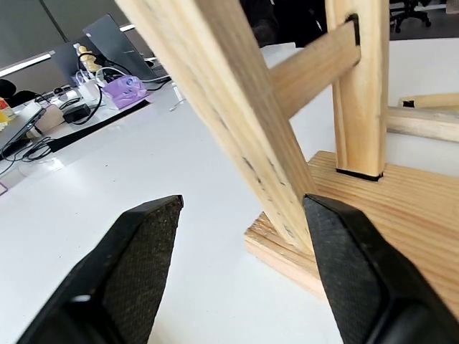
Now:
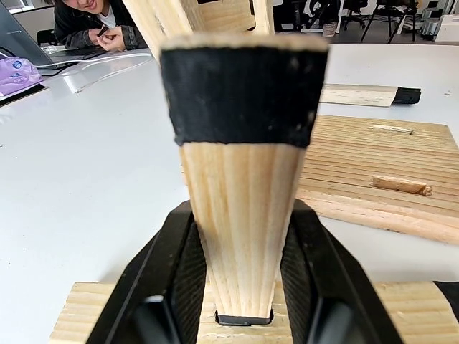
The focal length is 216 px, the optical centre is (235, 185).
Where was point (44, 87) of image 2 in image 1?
[147, 103]
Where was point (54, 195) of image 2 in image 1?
hidden
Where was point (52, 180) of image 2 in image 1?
hidden
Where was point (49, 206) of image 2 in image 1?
hidden
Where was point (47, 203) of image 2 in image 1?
hidden
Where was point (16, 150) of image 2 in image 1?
[116, 174]
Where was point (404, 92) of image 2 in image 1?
out of view
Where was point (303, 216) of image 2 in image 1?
on the gripper
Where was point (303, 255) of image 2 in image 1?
on the gripper
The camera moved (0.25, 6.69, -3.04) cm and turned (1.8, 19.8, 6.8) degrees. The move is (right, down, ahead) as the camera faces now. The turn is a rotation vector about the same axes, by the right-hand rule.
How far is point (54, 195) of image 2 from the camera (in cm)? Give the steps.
Same point in image 1: hidden, so can't triangulate
Depth by eye ≈ 21.2 cm
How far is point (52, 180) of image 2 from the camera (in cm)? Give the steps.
Same point in image 1: hidden, so can't triangulate
Depth by eye ≈ 23.0 cm
